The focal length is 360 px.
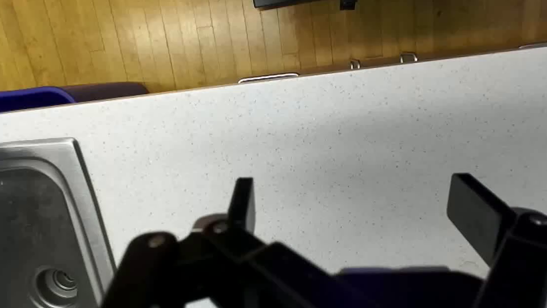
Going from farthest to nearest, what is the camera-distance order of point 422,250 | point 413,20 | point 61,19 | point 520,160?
1. point 61,19
2. point 413,20
3. point 422,250
4. point 520,160

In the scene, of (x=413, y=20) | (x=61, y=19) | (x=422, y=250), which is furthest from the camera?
(x=61, y=19)

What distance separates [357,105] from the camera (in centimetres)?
46.4

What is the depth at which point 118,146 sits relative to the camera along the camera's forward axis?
19.85 inches

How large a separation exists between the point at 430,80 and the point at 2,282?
86.6 centimetres

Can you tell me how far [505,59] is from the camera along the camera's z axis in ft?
1.429

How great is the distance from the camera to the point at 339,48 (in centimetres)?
132.0

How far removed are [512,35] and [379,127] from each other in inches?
43.85

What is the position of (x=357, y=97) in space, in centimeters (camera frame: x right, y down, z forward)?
(10.8, -7.2, 46.1)

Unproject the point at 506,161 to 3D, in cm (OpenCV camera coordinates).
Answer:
(30.8, 1.0, 46.9)

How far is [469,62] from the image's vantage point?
0.440 metres

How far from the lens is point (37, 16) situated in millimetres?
1412

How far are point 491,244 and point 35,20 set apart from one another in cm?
172.0

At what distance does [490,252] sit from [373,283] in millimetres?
66

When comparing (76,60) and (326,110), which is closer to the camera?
(326,110)

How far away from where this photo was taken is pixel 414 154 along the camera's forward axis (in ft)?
1.561

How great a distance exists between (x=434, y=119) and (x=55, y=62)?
1496 mm

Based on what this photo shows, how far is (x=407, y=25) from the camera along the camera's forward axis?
1270 mm

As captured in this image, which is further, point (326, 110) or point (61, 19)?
point (61, 19)

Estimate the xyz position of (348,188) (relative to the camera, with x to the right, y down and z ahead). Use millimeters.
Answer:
(104, 48, 496)

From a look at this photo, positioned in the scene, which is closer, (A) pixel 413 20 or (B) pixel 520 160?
(B) pixel 520 160

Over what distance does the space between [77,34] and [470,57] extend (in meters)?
1.440

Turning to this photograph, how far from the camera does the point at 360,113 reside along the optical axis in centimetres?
46.6
